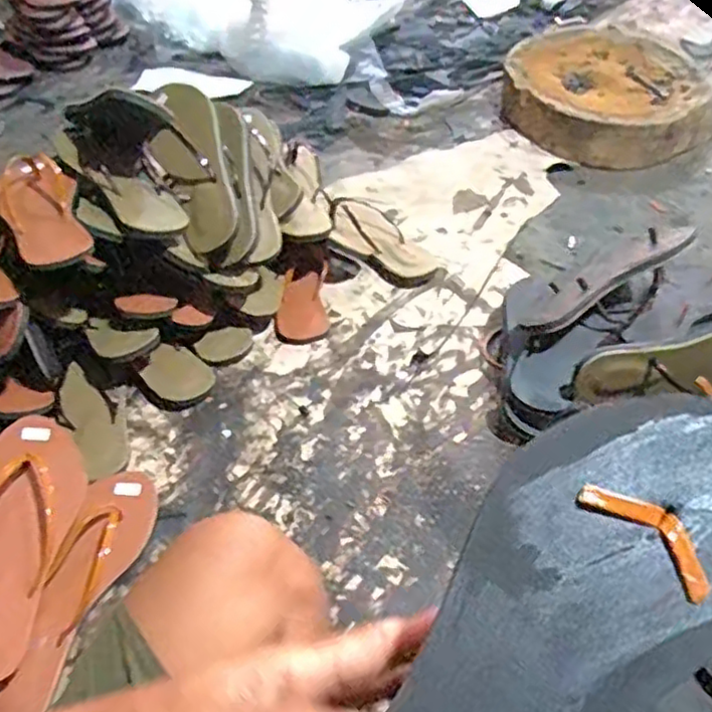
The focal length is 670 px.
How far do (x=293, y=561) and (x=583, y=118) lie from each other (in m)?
0.929

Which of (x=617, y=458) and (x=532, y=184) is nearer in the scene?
(x=617, y=458)

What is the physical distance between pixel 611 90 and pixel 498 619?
3.734ft

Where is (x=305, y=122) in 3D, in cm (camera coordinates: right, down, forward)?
(-9.2, -42.6, 123.9)

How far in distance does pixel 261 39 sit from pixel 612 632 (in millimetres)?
1335

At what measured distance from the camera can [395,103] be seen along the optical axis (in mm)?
1352

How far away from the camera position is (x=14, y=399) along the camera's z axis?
75.4 centimetres

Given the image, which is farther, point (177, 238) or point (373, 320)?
point (373, 320)

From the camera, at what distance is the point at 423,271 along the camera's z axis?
937 millimetres

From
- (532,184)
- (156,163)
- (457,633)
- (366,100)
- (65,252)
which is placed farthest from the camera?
(366,100)

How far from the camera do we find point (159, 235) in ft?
2.427

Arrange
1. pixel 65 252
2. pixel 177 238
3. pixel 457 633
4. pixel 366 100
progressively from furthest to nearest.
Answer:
1. pixel 366 100
2. pixel 177 238
3. pixel 65 252
4. pixel 457 633

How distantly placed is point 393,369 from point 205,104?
1.315 ft

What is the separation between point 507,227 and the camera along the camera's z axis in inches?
40.58

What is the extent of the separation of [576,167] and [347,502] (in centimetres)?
74.4

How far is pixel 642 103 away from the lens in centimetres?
113.0

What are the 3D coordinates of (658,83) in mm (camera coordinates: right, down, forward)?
(522, -470, 1169)

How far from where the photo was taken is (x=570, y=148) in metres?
1.133

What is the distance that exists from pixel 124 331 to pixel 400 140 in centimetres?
66.1

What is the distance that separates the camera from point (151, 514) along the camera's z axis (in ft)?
2.309

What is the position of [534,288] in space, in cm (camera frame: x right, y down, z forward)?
(22.1, -8.4, 83.3)

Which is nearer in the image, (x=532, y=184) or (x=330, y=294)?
(x=330, y=294)

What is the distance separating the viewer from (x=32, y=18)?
1.385 metres
